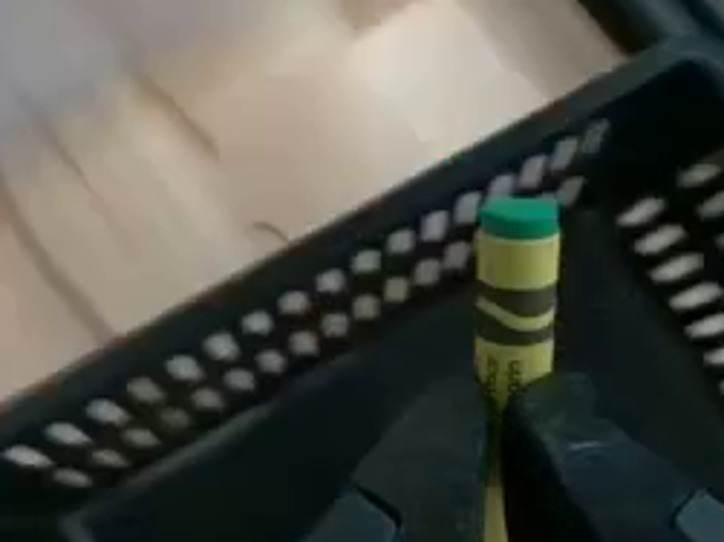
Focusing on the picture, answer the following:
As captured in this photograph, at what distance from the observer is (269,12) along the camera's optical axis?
0.214m

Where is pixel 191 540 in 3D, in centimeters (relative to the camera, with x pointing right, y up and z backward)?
(-3.3, -5.2, -18.4)

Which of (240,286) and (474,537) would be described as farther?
(240,286)

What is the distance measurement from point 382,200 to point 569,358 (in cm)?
6.8

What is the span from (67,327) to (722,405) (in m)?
0.137

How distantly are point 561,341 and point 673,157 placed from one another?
4.6 cm

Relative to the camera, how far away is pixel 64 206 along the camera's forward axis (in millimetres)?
201

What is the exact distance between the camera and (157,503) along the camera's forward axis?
18.5 cm

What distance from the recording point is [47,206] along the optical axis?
0.201 m

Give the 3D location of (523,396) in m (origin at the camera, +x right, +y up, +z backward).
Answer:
(0.017, -0.013, -0.097)

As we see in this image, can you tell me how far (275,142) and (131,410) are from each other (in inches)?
2.96

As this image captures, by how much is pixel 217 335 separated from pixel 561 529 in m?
0.080

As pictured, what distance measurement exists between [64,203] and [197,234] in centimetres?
2.8

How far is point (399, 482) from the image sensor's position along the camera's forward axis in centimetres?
7.7

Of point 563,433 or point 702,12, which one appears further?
point 702,12

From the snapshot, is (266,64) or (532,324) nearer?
(532,324)

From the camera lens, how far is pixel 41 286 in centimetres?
19.7

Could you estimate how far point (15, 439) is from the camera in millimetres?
139

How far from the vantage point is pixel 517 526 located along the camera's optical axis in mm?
94

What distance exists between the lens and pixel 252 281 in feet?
0.481

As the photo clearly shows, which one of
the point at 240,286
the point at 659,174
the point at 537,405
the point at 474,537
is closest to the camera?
the point at 474,537

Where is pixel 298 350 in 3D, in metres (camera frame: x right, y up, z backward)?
(-0.011, -0.015, -0.177)

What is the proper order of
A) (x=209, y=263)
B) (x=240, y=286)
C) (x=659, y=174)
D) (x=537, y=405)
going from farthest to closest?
1. (x=209, y=263)
2. (x=659, y=174)
3. (x=240, y=286)
4. (x=537, y=405)
